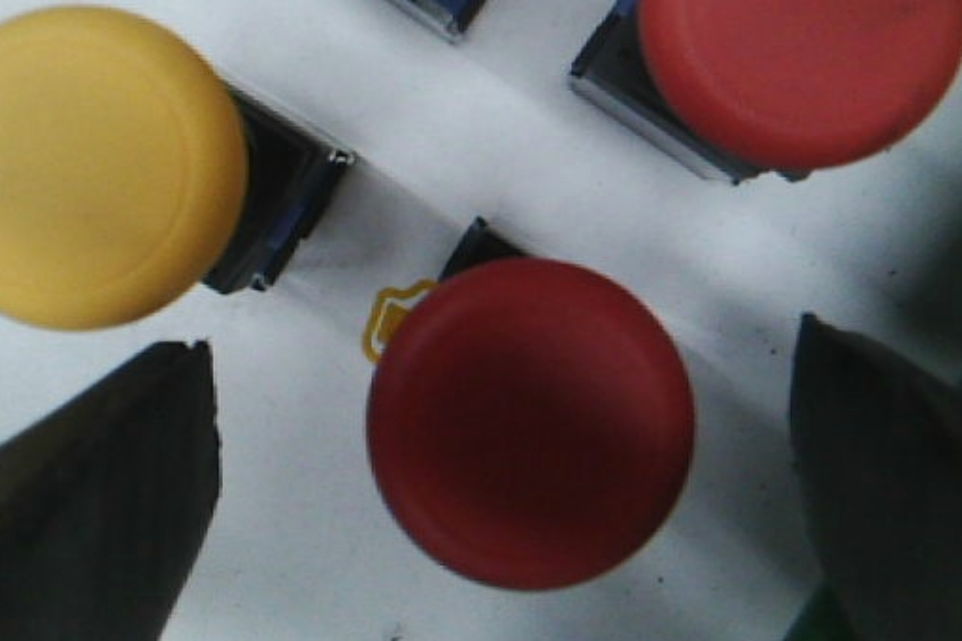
- Estimate the red button at (529, 423)'s real width, not how big it looks in the image. Use cm. Just the number.
= 3.8
- Can you tell how far the red button at (529, 423) is from the camera (cm)? Just the number.
= 10.6
